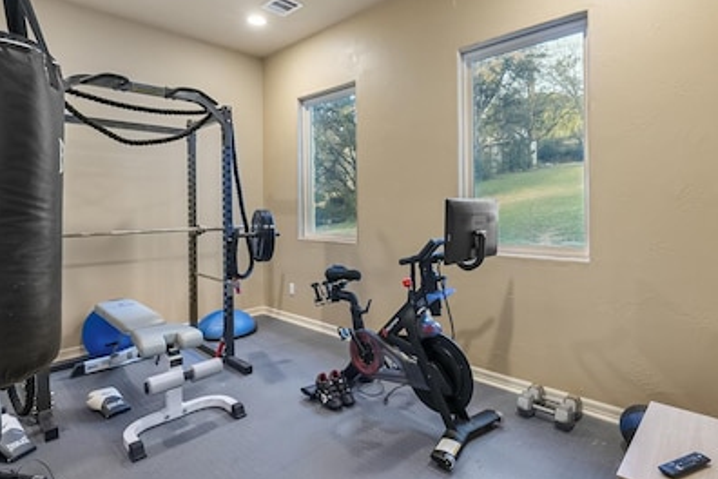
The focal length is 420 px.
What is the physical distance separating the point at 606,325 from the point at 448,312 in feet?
3.15

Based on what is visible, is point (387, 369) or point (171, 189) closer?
point (387, 369)

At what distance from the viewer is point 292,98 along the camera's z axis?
455cm

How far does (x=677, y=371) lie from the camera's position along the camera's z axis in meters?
2.24

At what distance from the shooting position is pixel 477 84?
122 inches

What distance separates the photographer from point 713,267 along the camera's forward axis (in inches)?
82.6

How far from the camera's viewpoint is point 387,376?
261 cm

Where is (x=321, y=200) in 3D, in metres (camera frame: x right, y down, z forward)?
(-0.39, -0.44, 4.53)

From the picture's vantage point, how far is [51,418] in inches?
99.8

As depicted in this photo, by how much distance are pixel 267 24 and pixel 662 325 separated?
4.00 m

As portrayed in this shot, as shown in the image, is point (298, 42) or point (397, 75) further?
point (298, 42)

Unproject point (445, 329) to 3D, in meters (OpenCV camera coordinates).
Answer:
(0.67, 0.67, 3.28)

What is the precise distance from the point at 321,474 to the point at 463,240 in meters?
1.33

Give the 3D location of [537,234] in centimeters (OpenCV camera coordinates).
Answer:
(122, -4, 283)

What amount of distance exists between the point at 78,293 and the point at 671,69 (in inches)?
180

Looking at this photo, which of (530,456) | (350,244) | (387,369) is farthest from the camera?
(350,244)

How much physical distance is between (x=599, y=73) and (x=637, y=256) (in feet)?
3.58

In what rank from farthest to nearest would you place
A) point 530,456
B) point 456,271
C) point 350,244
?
point 350,244
point 456,271
point 530,456

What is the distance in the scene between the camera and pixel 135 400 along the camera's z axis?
2.96 meters

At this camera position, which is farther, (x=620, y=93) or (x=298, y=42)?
(x=298, y=42)

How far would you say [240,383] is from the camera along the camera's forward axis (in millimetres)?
3181

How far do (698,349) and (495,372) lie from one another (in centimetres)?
122

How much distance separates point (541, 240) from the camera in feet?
9.26
